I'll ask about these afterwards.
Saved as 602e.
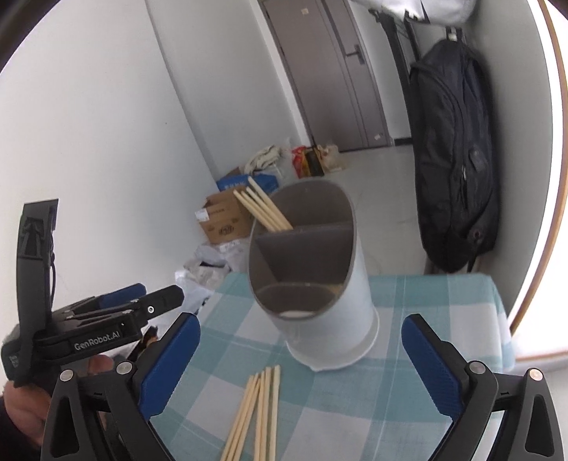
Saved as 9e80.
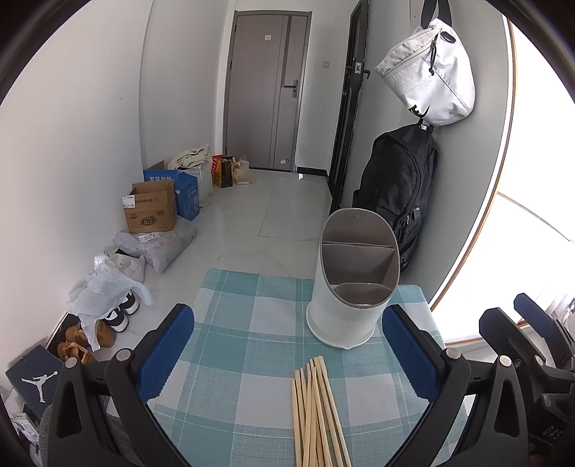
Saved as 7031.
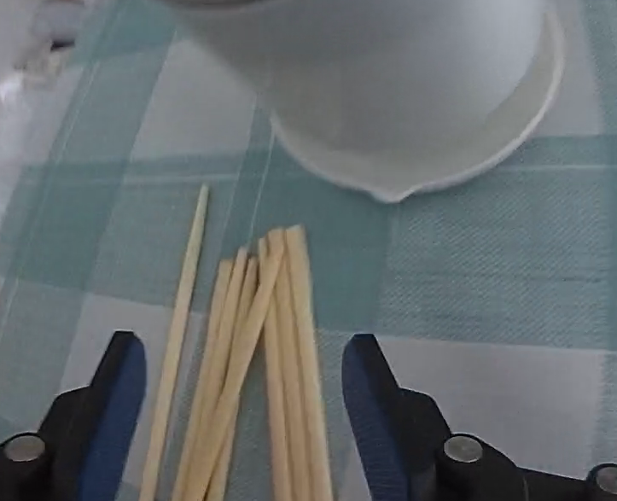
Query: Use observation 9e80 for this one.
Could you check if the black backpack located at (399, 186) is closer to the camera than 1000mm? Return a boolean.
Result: True
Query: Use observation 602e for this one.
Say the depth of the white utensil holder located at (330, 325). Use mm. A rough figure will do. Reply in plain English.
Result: I'd estimate 190mm.
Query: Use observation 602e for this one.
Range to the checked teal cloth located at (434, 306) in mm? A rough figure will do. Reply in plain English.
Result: Maybe 244mm.
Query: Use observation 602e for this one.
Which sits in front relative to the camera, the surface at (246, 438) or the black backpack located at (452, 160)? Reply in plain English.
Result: The surface at (246, 438) is nearer.
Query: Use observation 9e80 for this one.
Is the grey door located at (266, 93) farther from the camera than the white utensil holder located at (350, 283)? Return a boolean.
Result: True
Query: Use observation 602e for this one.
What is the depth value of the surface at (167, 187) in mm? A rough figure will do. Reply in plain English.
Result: That's 1126mm.
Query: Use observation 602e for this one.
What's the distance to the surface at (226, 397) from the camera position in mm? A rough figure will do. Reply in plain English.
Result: That's 239mm.
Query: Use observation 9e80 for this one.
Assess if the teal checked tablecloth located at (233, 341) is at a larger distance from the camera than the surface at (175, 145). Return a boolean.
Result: False
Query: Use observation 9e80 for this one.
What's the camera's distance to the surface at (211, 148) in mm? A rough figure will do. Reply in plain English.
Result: I'd estimate 2163mm.
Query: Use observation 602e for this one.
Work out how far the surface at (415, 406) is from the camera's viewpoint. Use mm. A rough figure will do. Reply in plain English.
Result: Roughly 157mm.
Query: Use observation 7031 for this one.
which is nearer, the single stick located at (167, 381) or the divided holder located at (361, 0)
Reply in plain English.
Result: The divided holder, by the look of it.
